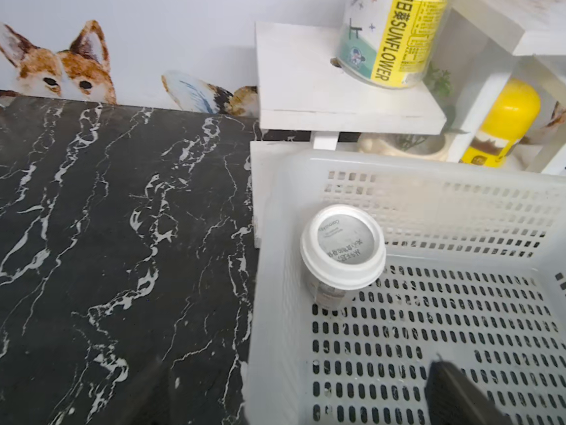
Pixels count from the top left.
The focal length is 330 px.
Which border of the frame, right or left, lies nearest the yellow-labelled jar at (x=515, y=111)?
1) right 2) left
1) right
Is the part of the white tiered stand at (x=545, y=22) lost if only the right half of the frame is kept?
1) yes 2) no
2) no
